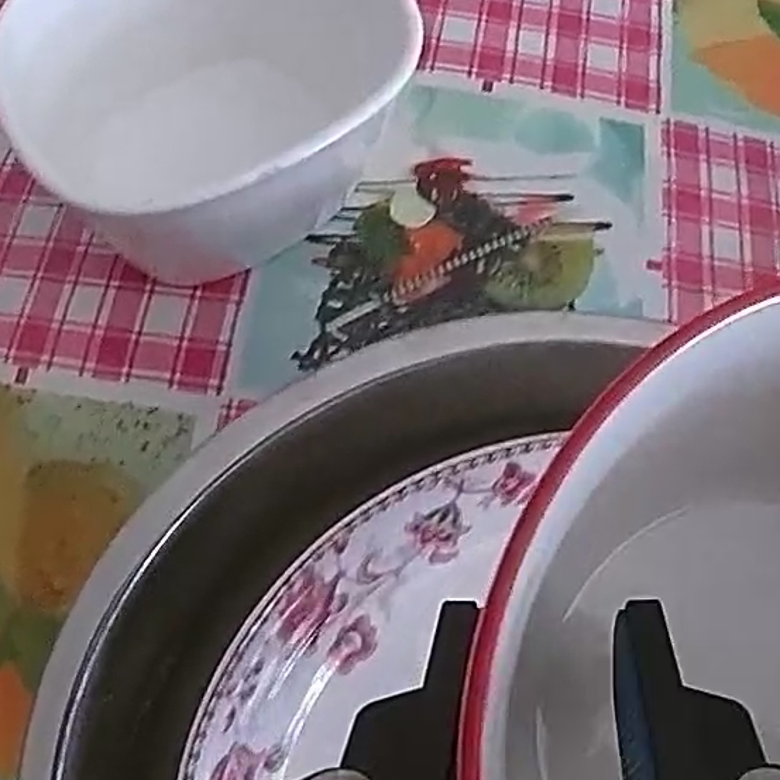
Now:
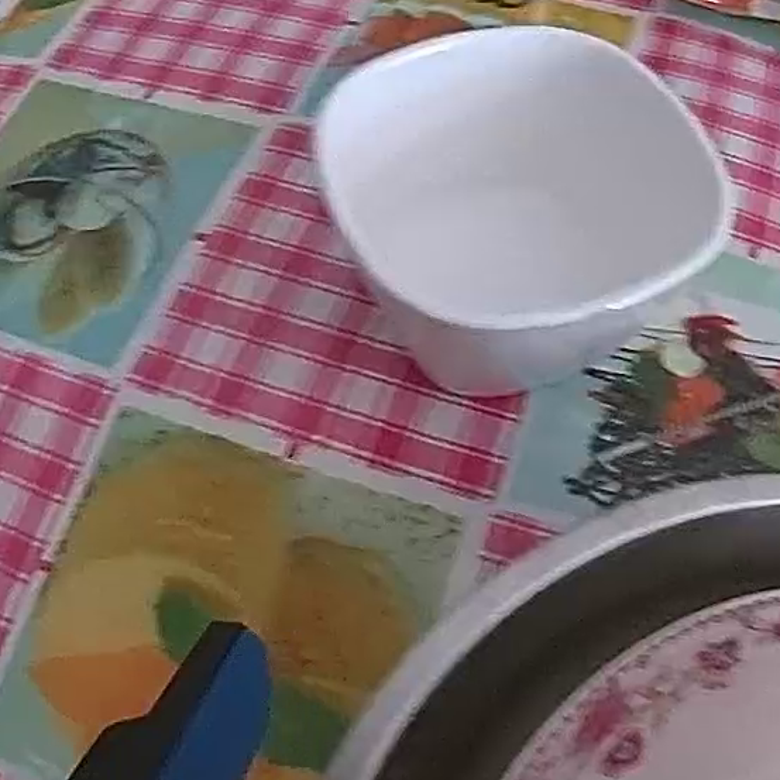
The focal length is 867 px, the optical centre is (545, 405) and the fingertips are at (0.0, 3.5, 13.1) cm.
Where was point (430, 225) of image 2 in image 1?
[116, 117]
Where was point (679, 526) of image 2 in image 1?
[366, 389]
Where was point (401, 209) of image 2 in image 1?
[85, 107]
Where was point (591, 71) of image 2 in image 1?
out of view
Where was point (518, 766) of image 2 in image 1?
[218, 677]
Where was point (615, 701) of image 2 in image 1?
[320, 591]
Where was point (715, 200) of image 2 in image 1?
[397, 29]
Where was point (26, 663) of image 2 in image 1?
out of view
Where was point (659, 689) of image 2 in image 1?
[373, 570]
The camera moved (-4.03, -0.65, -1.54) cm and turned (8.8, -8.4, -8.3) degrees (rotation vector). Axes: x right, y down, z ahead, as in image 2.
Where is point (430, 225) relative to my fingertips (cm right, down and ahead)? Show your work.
Match in image 1: (116, 117)
Lens distortion: too large to triangulate
Estimated depth ≈ 28.5 cm
Right of the camera = (x − centre x) × depth / focal length = (430 − 545) × 28.5 / 867 = -3.8 cm
Down from the camera = (y − centre y) × depth / focal length = (225 − 405) × 28.5 / 867 = -5.9 cm
Offset = (right, down, depth) − fingertips = (-3.8, -5.9, 28.5) − (0.0, 3.5, 13.1) = (-3.8, -9.4, 15.4) cm
If I closed now, would that point be between the fingertips? no
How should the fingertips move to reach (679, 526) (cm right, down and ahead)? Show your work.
Match in image 1: (366, 389)
Lens distortion: small
Without the rotation = (366, 389) rotated by (-8.8, 8.4, 8.3) degrees = (489, 505)
Parallax in x = 489 − 679 = -190 px
Pixels from centre = 489 − 545 = -56 px
Depth = (focal length × move right − pixels from centre × move ahead) / parallax = (867 × (-4.03) − (-56) × (-1.54)) / (-190) = (-3494.01 − 86.24) / (-190) = -3580.25 / (-190) = 18.8 cm
Right of the camera = (x − centre x) × depth / focal length = (679 − 545) × 18.8 / 867 = 2.9 cm
Down from the camera = (y − centre y) × depth / focal length = (526 − 405) × 18.8 / 867 = 2.6 cm
Offset = (right, down, depth) − fingertips = (2.9, 2.6, 18.8) − (0.0, 3.5, 13.1) = (2.9, -0.9, 5.7) cm
If I closed now, would that point be between the fingertips? no
